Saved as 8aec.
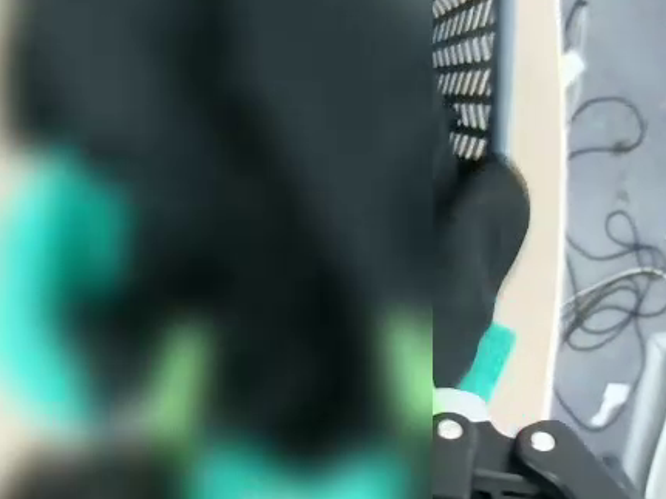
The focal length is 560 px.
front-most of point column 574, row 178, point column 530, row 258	Point column 530, row 258.
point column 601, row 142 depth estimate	1.29 m.
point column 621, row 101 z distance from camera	1.27 m.
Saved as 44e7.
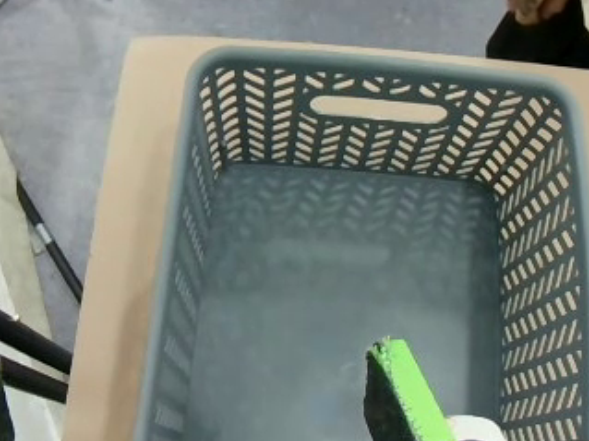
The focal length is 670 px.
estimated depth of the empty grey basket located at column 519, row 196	0.43 m.
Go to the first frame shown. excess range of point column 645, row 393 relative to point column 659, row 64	0.24 m.
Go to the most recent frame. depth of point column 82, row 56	1.52 m.
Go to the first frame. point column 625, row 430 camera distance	1.53 m.
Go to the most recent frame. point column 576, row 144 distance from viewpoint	0.36 m.
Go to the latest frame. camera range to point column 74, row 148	1.43 m.
